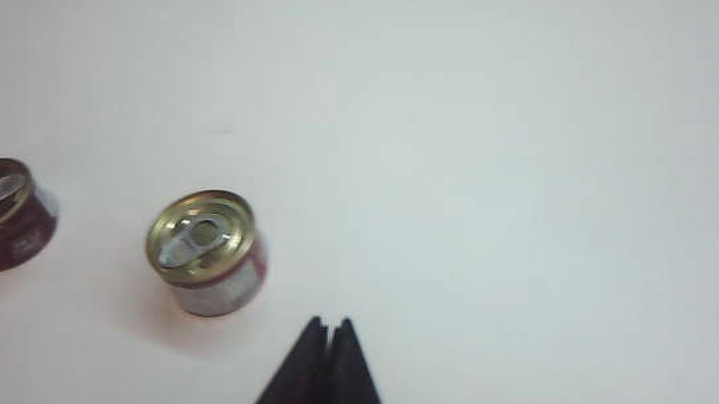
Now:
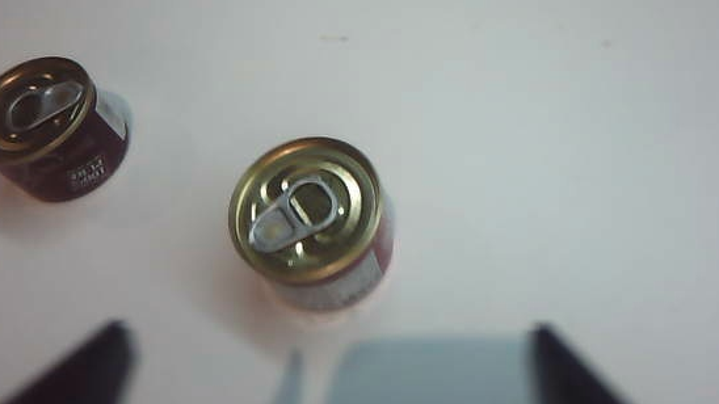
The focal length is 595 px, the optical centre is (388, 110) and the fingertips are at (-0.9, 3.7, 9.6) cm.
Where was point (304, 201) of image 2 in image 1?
[200, 232]
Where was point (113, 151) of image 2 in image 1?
[47, 226]
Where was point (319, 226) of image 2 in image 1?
[211, 246]
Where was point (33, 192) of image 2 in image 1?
out of view
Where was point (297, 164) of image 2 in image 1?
[195, 209]
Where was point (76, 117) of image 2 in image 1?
[20, 198]
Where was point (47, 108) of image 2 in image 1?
out of view
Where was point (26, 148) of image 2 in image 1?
out of view
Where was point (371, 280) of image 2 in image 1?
[253, 286]
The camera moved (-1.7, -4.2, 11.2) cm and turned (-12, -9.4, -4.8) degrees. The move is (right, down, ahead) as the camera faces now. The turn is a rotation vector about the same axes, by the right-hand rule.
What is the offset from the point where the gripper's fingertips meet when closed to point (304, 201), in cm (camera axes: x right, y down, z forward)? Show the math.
Same point in image 1: (200, 232)
Lens distortion: small
With the camera's turn undone = (200, 232) rotated by (12, 9.4, 4.8) degrees = (302, 92)
Shift in y = 92 - 201 = -109 px
Pixels from centre = 92 - 110 = -18 px
Depth = (focal length × move down - pixels from centre × move ahead) / shift = (595 × (-4.2) - (-18) × 11.2) / (-109) = (-2499 - (-201.6)) / (-109) = -2297.4 / (-109) = 21.1 cm
Right of the camera = (x - centre x) × depth / focal length = (304 - 388) × 21.1 / 595 = -3.0 cm
Down from the camera = (y - centre y) × depth / focal length = (201 - 110) × 21.1 / 595 = 3.2 cm
Offset = (right, down, depth) - fingertips = (-3.0, 3.2, 21.1) - (-0.9, 3.7, 9.6) = (-2.1, -0.5, 11.5) cm
Between the fingers? no
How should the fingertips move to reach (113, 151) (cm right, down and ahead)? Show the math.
Same point in image 1: (47, 226)
Lens distortion: small
With the camera's turn undone = (47, 226) rotated by (12, 9.4, 4.8) degrees = (167, 74)
Shift in y = 74 - 151 = -77 px
Pixels from centre = 74 - 110 = -36 px
Depth = (focal length × move down - pixels from centre × move ahead) / shift = (595 × (-4.2) - (-36) × 11.2) / (-77) = (-2499 - (-403.2)) / (-77) = -2095.8 / (-77) = 27.2 cm
Right of the camera = (x - centre x) × depth / focal length = (113 - 388) × 27.2 / 595 = -12.6 cm
Down from the camera = (y - centre y) × depth / focal length = (151 - 110) × 27.2 / 595 = 1.9 cm
Offset = (right, down, depth) - fingertips = (-12.6, 1.9, 27.2) - (-0.9, 3.7, 9.6) = (-11.7, -1.8, 17.6) cm
Between the fingers? no
